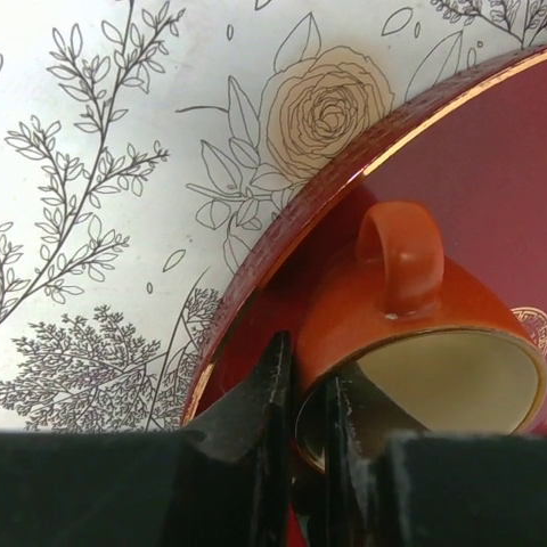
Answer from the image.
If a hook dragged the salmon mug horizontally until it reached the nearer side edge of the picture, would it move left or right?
right

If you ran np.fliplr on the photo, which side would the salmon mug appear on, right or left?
left

